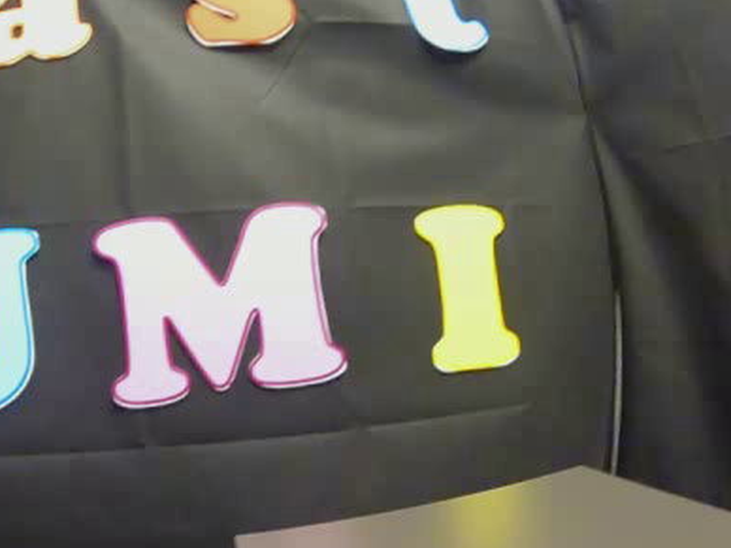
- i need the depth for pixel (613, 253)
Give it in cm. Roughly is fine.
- about 113 cm
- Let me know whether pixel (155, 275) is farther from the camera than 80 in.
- nope
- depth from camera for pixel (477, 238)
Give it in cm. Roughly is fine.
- about 104 cm
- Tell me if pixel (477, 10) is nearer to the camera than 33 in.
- nope
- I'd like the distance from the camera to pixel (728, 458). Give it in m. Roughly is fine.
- about 0.89 m
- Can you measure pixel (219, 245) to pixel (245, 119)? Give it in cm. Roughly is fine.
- about 25 cm
